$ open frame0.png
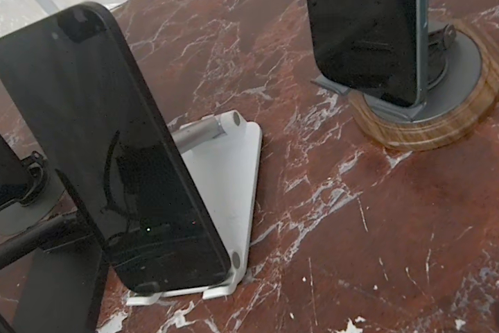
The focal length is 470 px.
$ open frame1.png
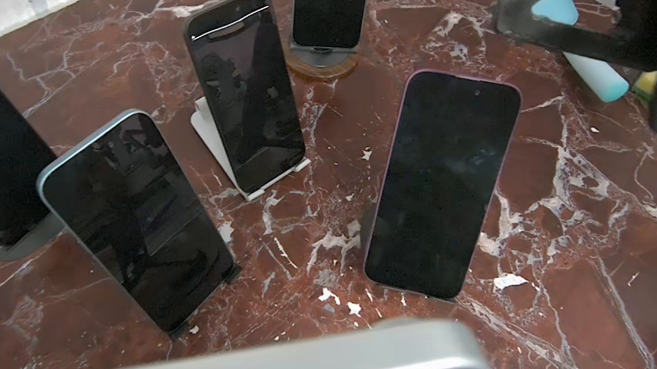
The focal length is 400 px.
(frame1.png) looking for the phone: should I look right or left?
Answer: right
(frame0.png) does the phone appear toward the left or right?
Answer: left
